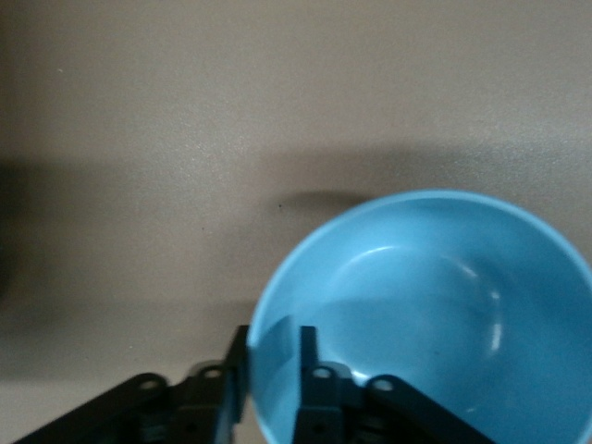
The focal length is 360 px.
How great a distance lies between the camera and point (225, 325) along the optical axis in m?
0.189

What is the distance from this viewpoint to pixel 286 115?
0.559 feet

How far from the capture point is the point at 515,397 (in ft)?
0.495

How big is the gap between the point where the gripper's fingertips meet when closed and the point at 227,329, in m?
0.038

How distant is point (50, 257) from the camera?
0.605ft

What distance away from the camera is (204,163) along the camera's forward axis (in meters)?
0.175

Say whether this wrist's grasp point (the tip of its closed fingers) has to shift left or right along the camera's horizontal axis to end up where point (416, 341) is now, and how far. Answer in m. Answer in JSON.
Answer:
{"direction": "right", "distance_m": 0.067}

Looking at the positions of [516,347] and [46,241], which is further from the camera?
[46,241]

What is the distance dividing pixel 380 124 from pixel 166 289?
136 mm

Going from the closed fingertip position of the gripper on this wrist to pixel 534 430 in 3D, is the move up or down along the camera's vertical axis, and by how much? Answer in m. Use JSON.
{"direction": "down", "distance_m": 0.018}

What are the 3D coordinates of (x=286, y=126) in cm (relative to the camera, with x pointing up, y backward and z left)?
(4.8, -17.1, 0.6)

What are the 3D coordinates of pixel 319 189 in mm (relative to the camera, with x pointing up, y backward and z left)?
(18, -176, -10)

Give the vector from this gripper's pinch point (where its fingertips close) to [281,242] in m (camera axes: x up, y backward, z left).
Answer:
(0.054, -0.016, -0.002)

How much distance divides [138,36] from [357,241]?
0.457 feet

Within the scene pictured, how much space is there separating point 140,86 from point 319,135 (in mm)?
89

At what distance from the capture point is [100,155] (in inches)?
6.91

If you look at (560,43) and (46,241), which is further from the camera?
(46,241)

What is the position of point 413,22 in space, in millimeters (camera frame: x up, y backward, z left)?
(93, -163, -52)

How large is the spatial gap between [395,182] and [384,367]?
90 mm

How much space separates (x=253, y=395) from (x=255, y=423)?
7.9cm

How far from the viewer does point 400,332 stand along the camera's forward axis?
172 millimetres

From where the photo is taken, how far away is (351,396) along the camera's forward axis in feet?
0.372

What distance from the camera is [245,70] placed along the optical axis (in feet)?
0.550

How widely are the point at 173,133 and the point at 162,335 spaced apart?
4.14 inches
